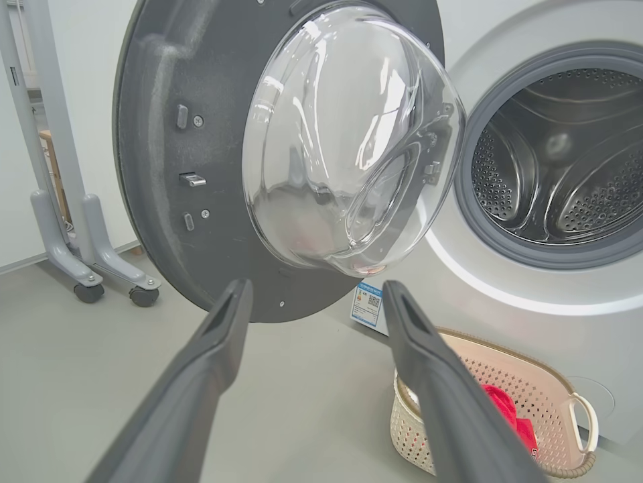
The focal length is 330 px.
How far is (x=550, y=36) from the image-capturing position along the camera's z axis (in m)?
0.43

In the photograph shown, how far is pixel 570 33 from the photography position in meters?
0.42

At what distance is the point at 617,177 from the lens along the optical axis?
18.64 inches

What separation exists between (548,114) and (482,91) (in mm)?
100

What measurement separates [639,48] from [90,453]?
34.45 inches

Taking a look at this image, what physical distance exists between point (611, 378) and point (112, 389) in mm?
785

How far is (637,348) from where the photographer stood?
462 mm

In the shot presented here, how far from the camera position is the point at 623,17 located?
1.259 ft

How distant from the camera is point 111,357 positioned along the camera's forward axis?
535 millimetres

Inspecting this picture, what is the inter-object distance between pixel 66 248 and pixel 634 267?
1.03m

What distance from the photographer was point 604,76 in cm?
43.0

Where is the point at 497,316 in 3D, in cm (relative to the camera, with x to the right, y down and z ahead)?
(30.8, 13.3, 56.4)

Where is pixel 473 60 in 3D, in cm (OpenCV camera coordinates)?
(22.4, -26.7, 48.8)

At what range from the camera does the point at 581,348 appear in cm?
50.4
